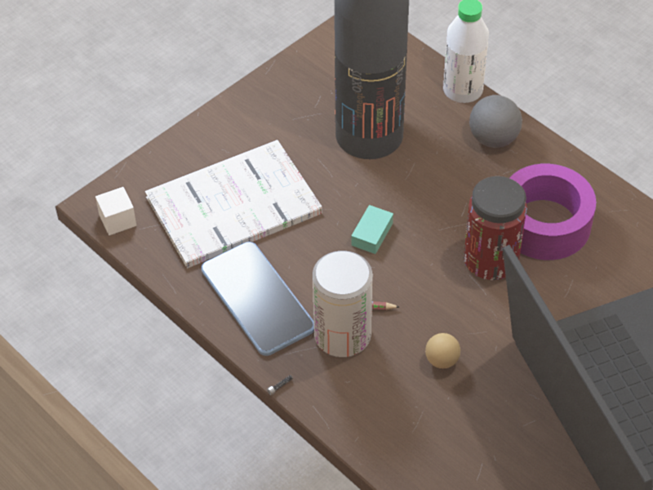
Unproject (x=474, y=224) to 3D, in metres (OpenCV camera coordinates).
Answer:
(0.170, -0.023, 1.688)

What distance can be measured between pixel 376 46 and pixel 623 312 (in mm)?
422

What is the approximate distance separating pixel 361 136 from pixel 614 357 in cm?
42.4

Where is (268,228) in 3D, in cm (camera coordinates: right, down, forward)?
(-7.1, -2.0, 179.3)

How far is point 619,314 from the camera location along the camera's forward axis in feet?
5.605

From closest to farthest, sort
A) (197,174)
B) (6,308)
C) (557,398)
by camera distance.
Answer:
(557,398)
(197,174)
(6,308)

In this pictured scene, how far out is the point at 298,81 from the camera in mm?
1962

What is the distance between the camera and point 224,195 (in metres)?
1.825

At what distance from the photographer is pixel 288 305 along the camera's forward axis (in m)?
1.725

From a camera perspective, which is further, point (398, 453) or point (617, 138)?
point (617, 138)

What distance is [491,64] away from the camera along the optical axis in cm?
297.5

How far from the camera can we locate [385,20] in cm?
169.2

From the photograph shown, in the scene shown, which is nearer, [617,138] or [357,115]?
[357,115]

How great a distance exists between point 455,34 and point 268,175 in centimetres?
29.7

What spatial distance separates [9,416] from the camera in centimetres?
137.1

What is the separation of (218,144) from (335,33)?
0.244 m

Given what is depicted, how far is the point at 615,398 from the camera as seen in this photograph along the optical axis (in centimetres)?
163.8
